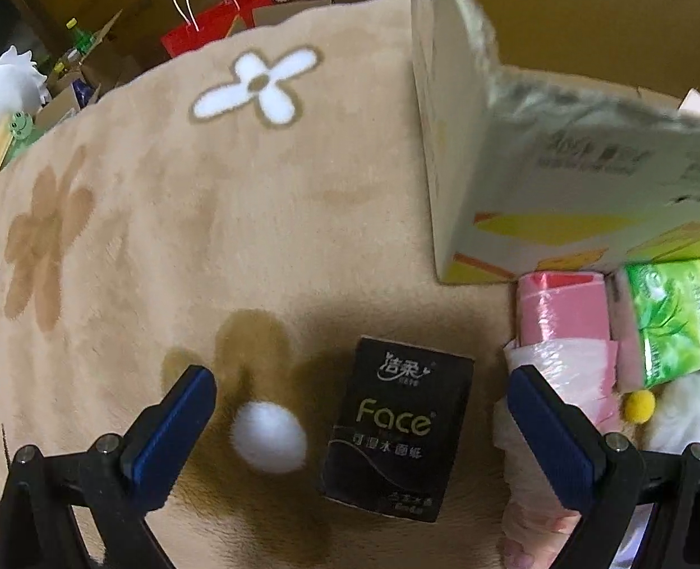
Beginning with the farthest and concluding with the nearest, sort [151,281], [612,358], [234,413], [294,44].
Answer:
[294,44] → [151,281] → [234,413] → [612,358]

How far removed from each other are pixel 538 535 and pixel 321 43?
30.6cm

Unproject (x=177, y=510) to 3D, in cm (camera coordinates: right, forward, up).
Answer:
(-8.5, 12.8, -11.2)

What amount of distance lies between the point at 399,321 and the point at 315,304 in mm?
37

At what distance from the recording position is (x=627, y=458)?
54mm

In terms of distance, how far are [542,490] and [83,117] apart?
0.42 m

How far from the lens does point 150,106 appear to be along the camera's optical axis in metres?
0.21

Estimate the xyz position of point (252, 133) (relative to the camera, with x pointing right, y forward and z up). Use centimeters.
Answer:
(-5.9, 18.8, 9.0)

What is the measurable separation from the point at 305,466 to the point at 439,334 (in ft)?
0.27

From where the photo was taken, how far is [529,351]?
115 millimetres

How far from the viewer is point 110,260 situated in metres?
0.17

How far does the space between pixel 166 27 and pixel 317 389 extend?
133.9 cm

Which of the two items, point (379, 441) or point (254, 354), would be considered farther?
point (254, 354)

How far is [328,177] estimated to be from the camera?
17.1 centimetres

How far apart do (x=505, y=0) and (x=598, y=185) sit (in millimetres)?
145

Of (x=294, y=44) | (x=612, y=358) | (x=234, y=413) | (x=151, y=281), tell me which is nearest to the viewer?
(x=612, y=358)

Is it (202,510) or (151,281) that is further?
(151,281)

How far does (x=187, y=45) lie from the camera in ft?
1.65

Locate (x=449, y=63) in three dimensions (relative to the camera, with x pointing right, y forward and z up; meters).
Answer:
(0.023, 0.067, 0.052)

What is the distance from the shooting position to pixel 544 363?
0.364ft

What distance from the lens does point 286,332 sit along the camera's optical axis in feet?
0.49

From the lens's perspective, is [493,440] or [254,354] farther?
[254,354]

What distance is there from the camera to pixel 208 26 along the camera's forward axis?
486 mm
